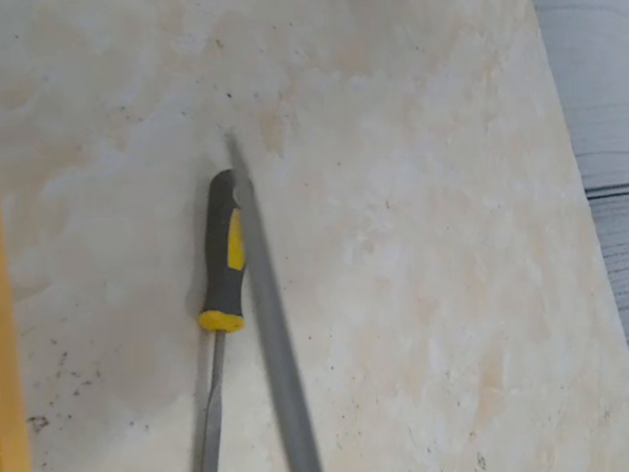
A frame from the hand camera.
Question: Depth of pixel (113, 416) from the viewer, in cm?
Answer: 21.7

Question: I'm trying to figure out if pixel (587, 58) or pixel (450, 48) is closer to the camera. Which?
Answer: pixel (450, 48)

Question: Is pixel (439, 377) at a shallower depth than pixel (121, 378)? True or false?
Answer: false

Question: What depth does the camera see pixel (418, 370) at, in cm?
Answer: 35.2

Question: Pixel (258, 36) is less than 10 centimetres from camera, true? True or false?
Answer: false

